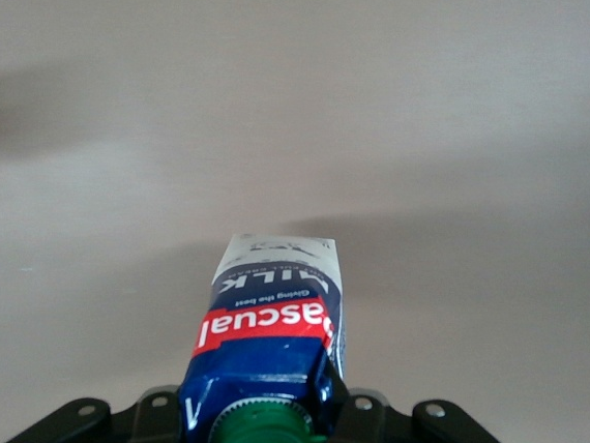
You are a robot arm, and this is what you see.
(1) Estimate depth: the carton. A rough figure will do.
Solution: 14 centimeters
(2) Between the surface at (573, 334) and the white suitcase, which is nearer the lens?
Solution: The camera can't see the white suitcase from here.
